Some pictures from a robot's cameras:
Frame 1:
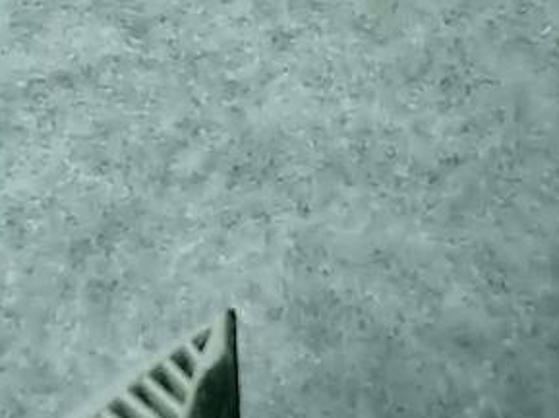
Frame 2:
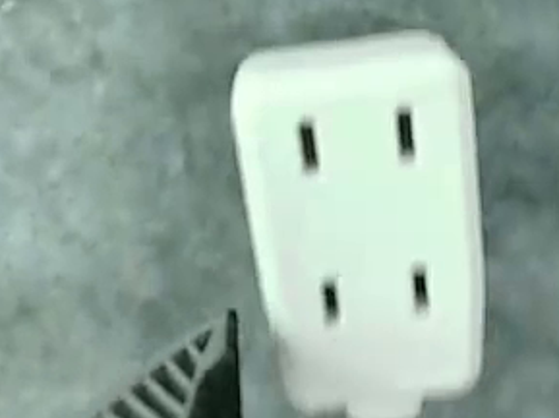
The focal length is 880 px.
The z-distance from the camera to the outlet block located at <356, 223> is 10.2cm.
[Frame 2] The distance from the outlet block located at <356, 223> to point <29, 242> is 4.6cm.
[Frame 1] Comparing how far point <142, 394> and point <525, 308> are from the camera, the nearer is point <142, 394>.
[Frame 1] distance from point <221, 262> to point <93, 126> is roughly 3.8cm
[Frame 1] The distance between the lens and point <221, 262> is 16.8cm.
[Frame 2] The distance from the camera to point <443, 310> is 10.6cm.
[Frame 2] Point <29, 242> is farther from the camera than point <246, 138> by 2.0cm.
